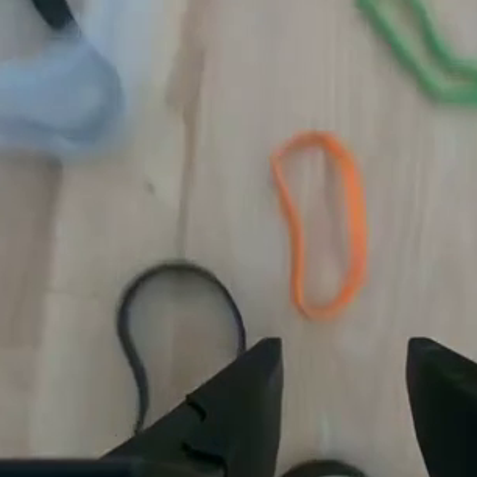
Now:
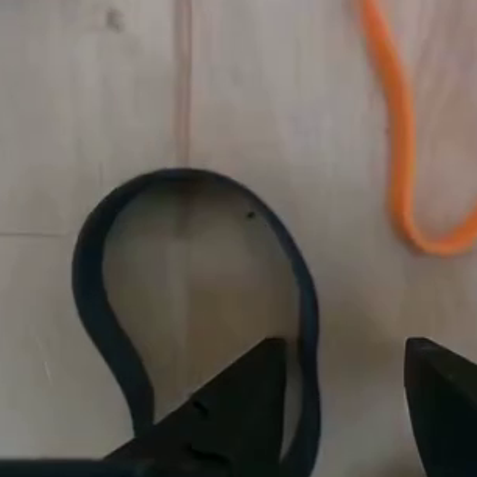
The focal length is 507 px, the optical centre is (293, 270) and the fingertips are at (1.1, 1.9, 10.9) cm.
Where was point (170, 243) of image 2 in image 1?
[169, 306]
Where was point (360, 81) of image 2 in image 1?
[277, 224]
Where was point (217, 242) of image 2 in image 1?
[195, 308]
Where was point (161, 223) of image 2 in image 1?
[165, 295]
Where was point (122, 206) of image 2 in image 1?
[145, 280]
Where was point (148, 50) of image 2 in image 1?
[167, 204]
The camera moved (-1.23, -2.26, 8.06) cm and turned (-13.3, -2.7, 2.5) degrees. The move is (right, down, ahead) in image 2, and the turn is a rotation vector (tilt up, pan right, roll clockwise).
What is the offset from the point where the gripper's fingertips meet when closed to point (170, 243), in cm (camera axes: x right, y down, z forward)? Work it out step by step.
In image 1: (169, 306)
Lens distortion: small
Without the rotation = (169, 306) rotated by (13.3, 2.7, -2.5) degrees = (192, 193)
Parallax in y = 193 - 243 = -50 px
Pixels from centre = 193 - 270 = -77 px
Depth = (focal length * move down - pixels from centre * move ahead) / parallax = (507 * (-2.26) - (-77) * 8.06) / (-50) = (-1145.82 - (-620.62)) / (-50) = -525.2 / (-50) = 10.5 cm
Right of the camera = (x - centre x) * depth / focal length = (170 - 293) * 10.5 / 507 = -2.5 cm
Down from the camera = (y - centre y) * depth / focal length = (243 - 270) * 10.5 / 507 = -0.6 cm
Offset = (right, down, depth) - fingertips = (-2.5, -0.6, 10.5) - (1.1, 1.9, 10.9) = (-3.6, -2.5, -0.4) cm
Between the fingers? no
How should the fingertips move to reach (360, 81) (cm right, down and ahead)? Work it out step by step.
In image 1: (277, 224)
Lens distortion: small
Without the rotation = (277, 224) rotated by (13.3, 2.7, -2.5) degrees = (296, 101)
Parallax in x = 296 - 360 = -64 px
Pixels from centre = 296 - 293 = 3 px
Depth = (focal length * move right - pixels from centre * move ahead) / parallax = (507 * (-1.23) - 3 * 8.06) / (-64) = (-623.61 - 24.18) / (-64) = -647.79 / (-64) = 10.1 cm
Right of the camera = (x - centre x) * depth / focal length = (360 - 293) * 10.1 / 507 = 1.3 cm
Down from the camera = (y - centre y) * depth / focal length = (81 - 270) * 10.1 / 507 = -3.8 cm
Offset = (right, down, depth) - fingertips = (1.3, -3.8, 10.1) - (1.1, 1.9, 10.9) = (0.2, -5.7, -0.8) cm
Between the fingers? no
